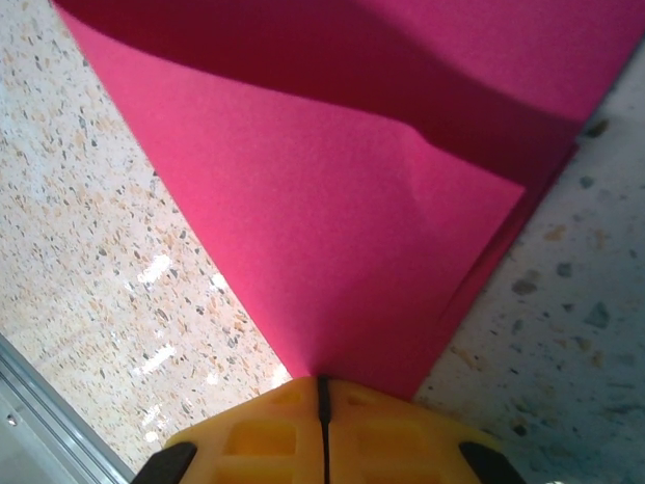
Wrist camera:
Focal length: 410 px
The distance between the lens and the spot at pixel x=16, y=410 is 30cm.
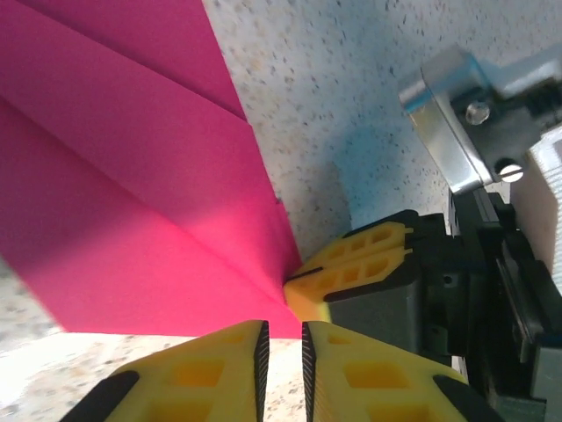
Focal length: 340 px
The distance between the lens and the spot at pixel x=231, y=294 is 15cm.
